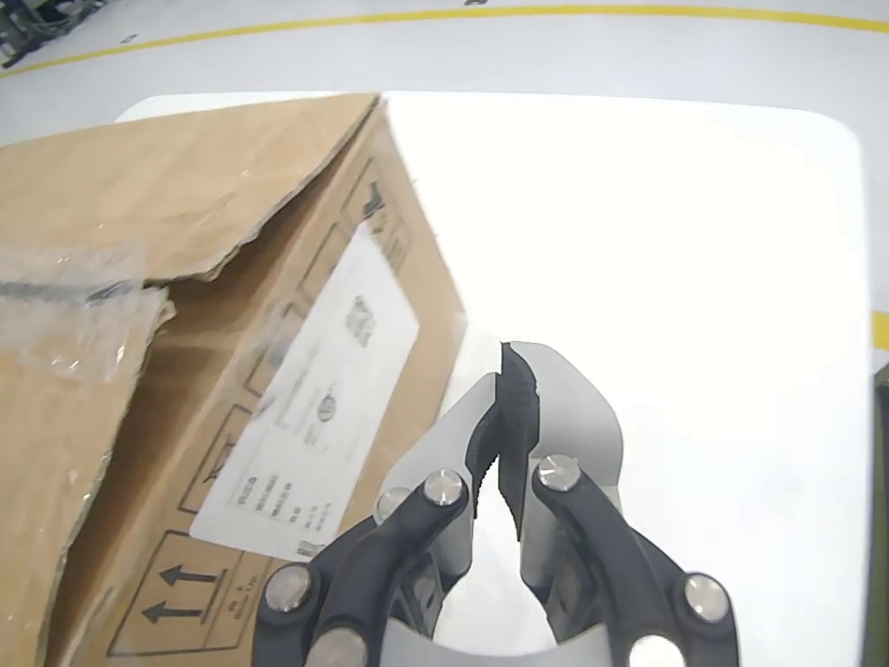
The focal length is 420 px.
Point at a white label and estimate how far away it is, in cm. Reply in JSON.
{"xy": [281, 490], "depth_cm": 15.4}
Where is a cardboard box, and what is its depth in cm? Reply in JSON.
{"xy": [144, 274], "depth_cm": 12.7}
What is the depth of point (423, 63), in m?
1.709
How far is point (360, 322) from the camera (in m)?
0.187
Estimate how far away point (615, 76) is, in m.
1.449
